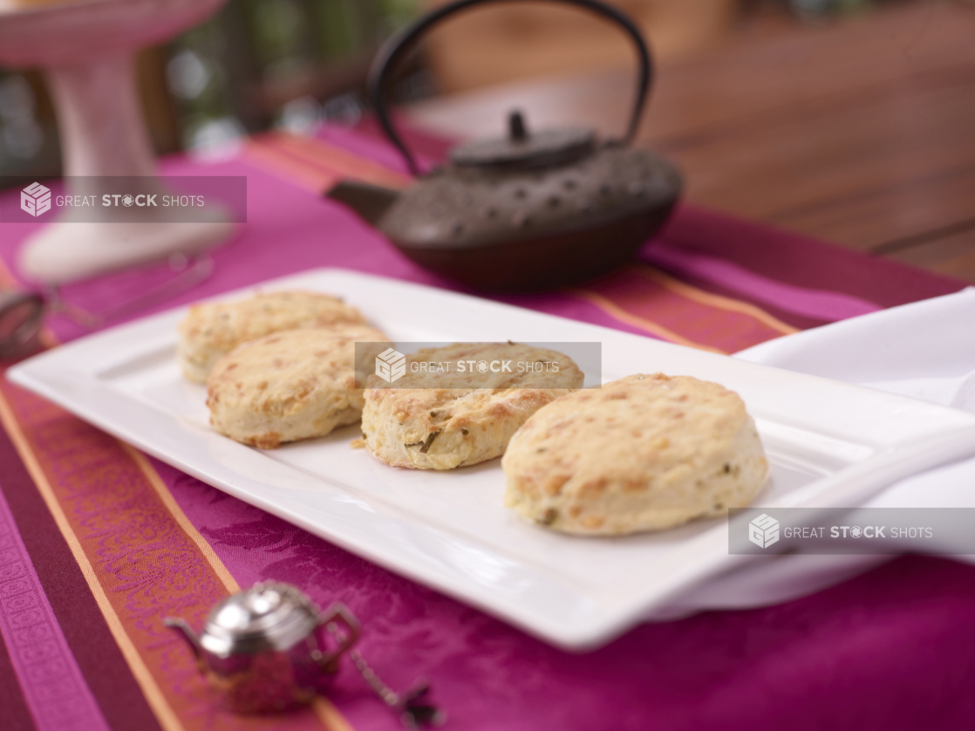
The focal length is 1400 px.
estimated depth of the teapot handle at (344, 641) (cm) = 37
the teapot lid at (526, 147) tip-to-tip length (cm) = 6
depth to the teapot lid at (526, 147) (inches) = 24
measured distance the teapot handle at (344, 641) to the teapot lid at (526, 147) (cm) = 28
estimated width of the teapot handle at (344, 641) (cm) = 1
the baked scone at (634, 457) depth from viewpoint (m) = 0.40
